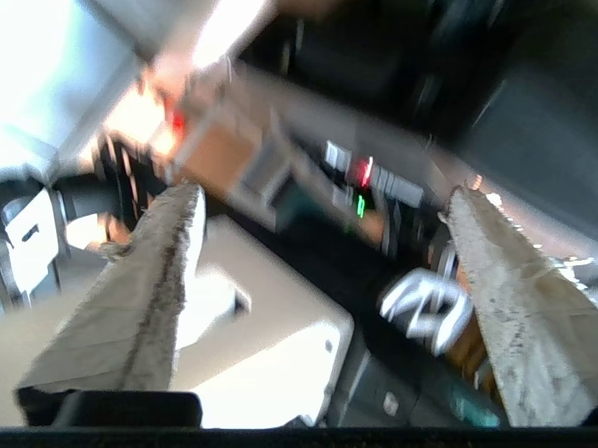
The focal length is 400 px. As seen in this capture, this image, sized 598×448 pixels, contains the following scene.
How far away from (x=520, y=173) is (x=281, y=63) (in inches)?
8.58

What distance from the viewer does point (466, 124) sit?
0.856 feet

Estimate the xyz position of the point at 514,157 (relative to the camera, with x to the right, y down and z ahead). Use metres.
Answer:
(0.140, -0.043, 0.263)

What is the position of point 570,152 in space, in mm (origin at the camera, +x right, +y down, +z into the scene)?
(181, -48, 272)

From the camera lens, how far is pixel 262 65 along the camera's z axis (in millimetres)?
372

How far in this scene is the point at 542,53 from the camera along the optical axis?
0.274m

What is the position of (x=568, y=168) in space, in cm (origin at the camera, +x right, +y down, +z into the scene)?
(18.0, -3.7, 27.1)

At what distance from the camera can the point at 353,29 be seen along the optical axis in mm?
335

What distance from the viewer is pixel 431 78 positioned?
29.3 cm

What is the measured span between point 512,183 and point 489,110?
50 millimetres

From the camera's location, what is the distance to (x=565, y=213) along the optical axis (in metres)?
0.273

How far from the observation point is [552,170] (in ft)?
0.882

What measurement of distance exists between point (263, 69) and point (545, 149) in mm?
238

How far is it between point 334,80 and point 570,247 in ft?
0.715

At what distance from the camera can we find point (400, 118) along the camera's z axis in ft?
0.945

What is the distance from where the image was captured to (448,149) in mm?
260

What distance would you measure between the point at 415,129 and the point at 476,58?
7.4 centimetres
